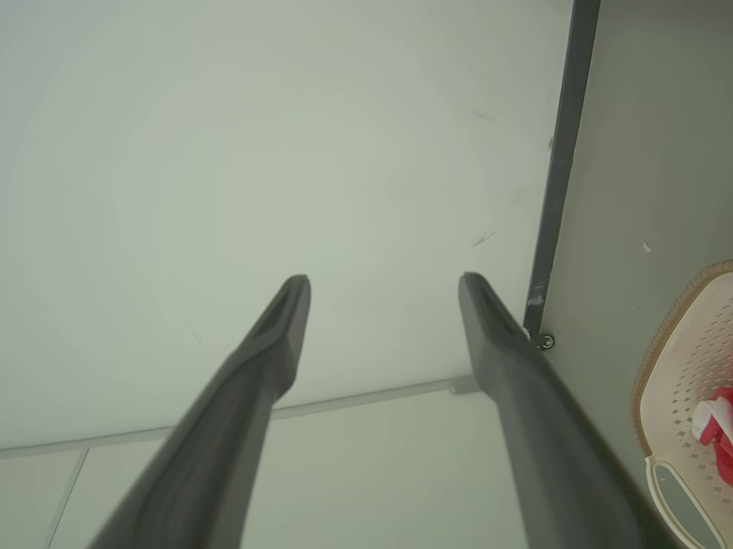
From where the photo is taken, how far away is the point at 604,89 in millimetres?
619

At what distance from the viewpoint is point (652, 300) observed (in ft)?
1.955

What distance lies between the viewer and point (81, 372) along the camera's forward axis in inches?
32.28

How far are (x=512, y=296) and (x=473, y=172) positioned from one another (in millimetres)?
358

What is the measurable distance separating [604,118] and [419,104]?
1.033 ft

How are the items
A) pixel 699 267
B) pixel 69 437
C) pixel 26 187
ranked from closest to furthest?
1. pixel 699 267
2. pixel 26 187
3. pixel 69 437

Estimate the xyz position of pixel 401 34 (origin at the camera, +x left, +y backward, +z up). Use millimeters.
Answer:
(-53, -566, 365)

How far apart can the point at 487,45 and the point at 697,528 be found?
0.690 metres

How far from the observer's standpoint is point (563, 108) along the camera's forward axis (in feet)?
2.205

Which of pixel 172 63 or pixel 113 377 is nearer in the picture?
pixel 172 63

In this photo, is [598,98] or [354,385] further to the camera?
[354,385]

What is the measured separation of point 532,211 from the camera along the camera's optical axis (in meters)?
0.792

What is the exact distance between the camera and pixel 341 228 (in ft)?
2.429

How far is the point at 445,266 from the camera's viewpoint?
2.754ft

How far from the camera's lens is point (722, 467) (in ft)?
1.300

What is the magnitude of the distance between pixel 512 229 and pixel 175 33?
695mm

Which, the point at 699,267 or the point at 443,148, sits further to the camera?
the point at 443,148

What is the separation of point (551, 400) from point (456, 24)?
2.157 ft

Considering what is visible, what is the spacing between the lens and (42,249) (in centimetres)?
65.2

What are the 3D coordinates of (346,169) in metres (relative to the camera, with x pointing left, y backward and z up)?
(0.036, -0.673, 0.188)

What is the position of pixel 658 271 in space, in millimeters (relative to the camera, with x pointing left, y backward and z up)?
(-448, -572, 4)

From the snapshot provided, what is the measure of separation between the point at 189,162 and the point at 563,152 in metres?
0.681

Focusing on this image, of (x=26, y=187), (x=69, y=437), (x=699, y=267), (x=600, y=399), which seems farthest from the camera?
(x=69, y=437)
